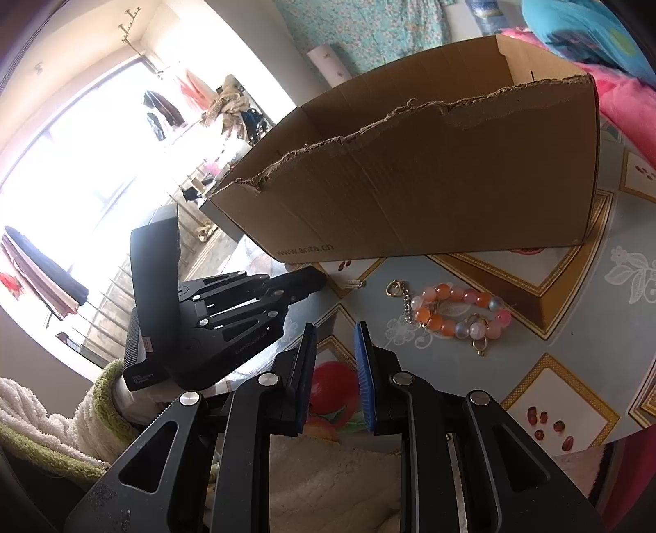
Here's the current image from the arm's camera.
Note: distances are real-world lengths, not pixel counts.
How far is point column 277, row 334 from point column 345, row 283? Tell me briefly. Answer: About 7.5 cm, straight-line.
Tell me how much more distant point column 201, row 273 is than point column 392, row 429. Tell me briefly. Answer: 179.9 cm farther.
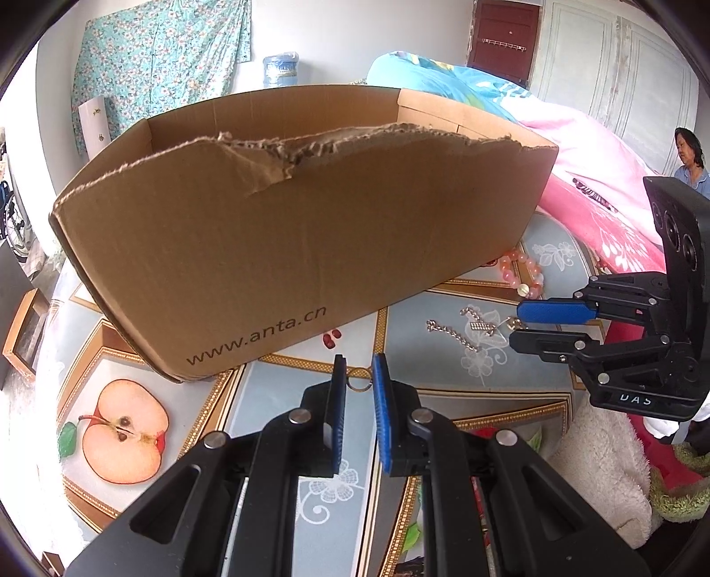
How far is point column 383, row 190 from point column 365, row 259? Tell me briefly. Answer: About 3.7 cm, straight-line.
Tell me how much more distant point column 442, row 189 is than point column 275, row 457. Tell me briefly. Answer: 5.8 cm farther.
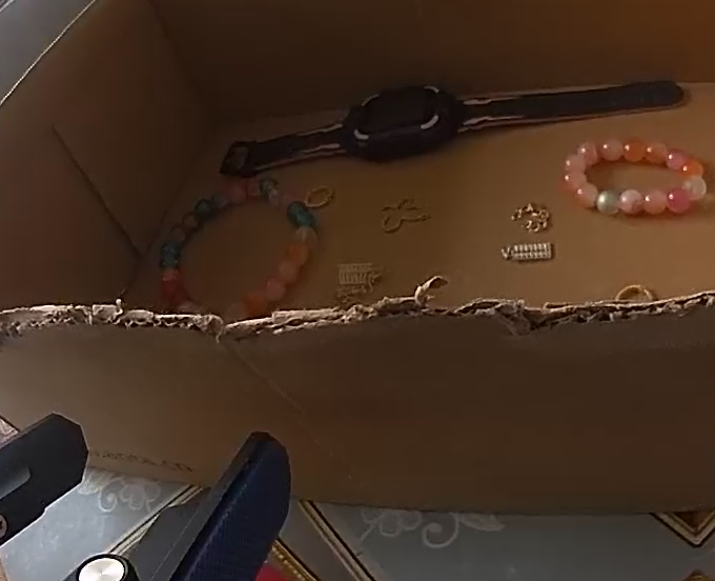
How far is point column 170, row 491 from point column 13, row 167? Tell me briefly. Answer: About 14.6 cm, straight-line.
